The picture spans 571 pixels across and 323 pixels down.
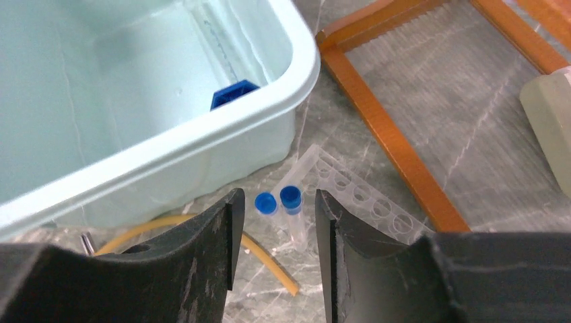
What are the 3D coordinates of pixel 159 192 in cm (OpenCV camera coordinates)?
(-9.7, 2.4, 21.5)

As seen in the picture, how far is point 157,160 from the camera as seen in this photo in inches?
5.34

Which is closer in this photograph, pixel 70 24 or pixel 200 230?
pixel 200 230

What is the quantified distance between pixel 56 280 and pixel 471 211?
284 mm

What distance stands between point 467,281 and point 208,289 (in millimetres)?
68

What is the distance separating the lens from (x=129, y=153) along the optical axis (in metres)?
0.135

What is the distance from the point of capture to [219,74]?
0.312 m

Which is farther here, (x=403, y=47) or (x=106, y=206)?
(x=403, y=47)

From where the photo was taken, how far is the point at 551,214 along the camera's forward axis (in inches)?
9.53

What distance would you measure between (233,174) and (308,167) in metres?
0.069

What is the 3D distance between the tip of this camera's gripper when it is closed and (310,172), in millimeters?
125

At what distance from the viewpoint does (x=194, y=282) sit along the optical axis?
6.9 cm

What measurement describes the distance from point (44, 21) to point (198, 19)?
0.147 meters

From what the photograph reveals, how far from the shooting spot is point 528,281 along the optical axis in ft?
0.100

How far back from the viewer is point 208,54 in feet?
1.057

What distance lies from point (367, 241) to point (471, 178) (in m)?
0.228

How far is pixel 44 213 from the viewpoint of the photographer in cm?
13.3

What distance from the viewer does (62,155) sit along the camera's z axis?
0.234 m

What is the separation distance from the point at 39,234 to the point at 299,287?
0.836ft

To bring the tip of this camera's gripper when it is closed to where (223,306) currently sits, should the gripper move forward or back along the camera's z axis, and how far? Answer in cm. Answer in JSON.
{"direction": "back", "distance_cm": 5.3}

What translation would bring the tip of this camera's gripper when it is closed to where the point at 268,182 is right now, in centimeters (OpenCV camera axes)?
(-1.5, 0.2, 12.6)

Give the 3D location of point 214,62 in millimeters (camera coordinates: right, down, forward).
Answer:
(-83, -107, 318)

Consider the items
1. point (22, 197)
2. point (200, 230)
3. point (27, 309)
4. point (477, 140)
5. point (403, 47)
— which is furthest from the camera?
point (403, 47)

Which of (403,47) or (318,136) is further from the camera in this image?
(403,47)

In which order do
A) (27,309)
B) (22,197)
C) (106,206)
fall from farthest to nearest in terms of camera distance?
(106,206) → (22,197) → (27,309)

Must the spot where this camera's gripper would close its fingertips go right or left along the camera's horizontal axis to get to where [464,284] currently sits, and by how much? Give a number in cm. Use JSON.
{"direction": "right", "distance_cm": 2.4}

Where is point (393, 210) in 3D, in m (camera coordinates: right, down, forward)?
(0.090, 0.044, 0.256)
